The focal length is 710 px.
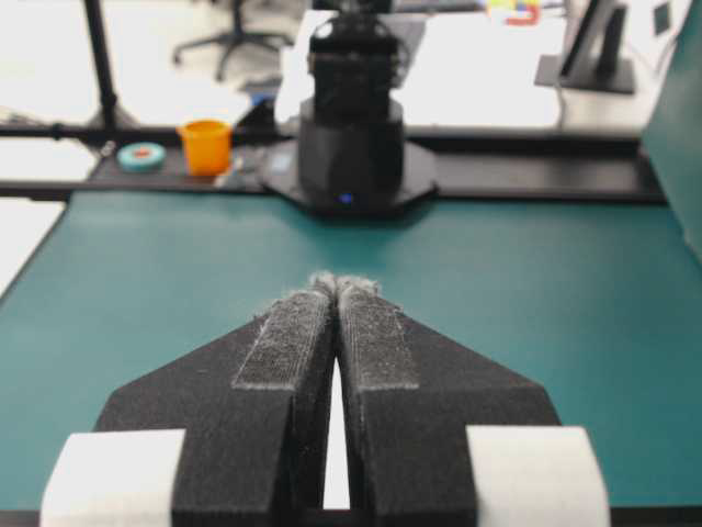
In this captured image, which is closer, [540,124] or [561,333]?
[561,333]

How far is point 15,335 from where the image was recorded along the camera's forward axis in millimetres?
584

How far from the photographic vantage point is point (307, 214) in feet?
2.515

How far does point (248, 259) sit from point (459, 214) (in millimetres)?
239

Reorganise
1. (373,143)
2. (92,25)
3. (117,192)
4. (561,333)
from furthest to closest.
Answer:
(92,25) > (117,192) > (373,143) > (561,333)

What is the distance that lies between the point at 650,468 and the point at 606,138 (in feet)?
1.711

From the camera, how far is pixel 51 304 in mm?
621

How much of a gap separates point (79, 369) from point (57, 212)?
27.1cm

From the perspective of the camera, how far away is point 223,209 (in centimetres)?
77.2

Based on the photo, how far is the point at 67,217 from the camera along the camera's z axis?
747mm

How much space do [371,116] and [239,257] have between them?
186 mm

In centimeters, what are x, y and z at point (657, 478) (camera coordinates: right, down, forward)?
(20.7, 13.6, 47.5)

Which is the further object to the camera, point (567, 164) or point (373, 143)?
point (567, 164)

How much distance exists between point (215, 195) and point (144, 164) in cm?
9.9

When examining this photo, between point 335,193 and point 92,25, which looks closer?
point 335,193

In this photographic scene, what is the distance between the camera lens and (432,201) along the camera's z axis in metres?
0.798

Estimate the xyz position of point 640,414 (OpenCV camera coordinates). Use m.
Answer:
(0.216, 0.104, 0.525)

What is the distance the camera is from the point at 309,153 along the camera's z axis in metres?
0.722

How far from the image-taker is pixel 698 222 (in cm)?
69.9

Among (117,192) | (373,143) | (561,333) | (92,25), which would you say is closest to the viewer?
(561,333)

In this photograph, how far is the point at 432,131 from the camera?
0.896 m

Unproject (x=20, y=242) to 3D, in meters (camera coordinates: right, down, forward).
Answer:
(-0.324, -0.031, 0.708)

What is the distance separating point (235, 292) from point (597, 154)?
514mm
